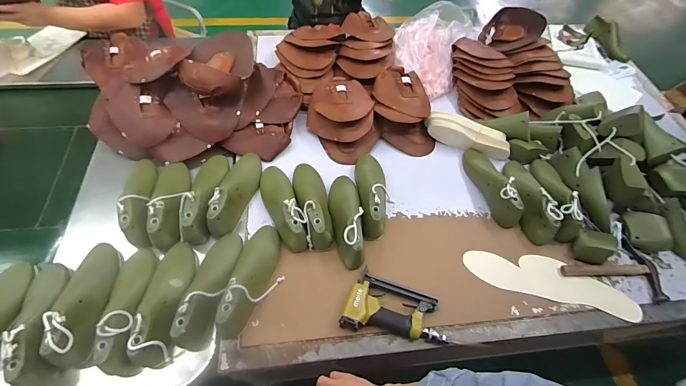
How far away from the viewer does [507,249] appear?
2.704 feet

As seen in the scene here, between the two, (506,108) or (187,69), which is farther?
(506,108)

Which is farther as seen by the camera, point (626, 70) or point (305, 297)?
point (626, 70)

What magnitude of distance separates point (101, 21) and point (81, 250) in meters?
0.830

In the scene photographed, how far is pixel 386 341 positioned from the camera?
2.290 ft

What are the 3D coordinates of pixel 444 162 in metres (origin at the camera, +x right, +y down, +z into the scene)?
(0.307, -0.092, 0.998)

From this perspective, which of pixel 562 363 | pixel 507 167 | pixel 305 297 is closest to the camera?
pixel 305 297

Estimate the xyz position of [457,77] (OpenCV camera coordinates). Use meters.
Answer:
(0.400, -0.404, 1.154)

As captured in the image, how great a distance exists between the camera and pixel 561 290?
76.4 centimetres

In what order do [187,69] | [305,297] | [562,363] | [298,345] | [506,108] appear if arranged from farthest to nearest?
[562,363] > [506,108] > [187,69] > [305,297] > [298,345]

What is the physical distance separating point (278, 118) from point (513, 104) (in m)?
0.757

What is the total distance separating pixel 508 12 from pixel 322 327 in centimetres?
130.0

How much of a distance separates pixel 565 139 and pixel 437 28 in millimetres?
640

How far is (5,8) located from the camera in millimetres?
959

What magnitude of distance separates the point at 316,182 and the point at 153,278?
0.439 meters

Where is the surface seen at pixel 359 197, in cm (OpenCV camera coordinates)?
(4.2, 1.3, 85.2)

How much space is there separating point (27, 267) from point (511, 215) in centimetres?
116.8

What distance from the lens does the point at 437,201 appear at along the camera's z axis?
91.1 centimetres

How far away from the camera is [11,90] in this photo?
1.194m

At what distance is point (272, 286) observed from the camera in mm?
743

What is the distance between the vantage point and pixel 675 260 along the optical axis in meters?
0.789

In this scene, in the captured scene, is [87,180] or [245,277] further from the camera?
[87,180]

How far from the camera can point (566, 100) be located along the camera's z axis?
42.39 inches
